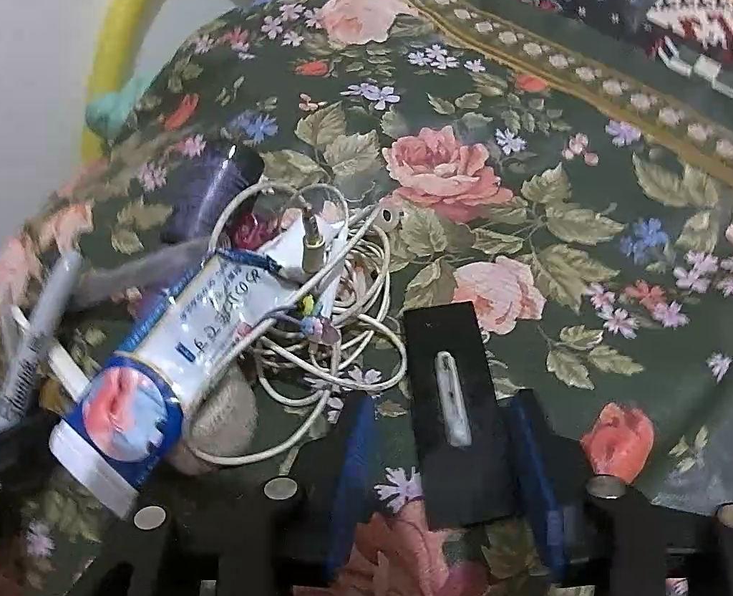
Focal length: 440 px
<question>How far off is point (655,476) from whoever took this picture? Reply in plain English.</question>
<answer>From the viewpoint of this photo, point (655,476) is 11.3 centimetres away.</answer>
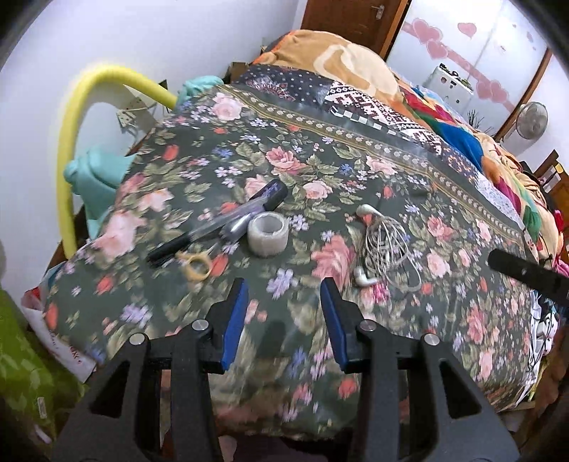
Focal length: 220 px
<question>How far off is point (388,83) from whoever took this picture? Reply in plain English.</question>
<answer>From the viewpoint of this photo, point (388,83) is 41.5 centimetres away.</answer>
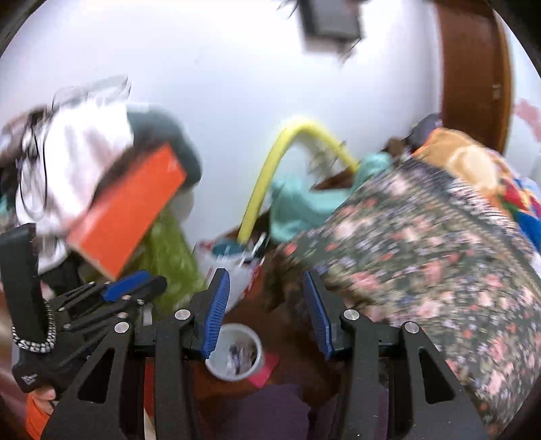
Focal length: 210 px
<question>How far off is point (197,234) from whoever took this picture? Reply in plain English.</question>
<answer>From the viewpoint of this photo, point (197,234) is 100.8 centimetres away.</answer>
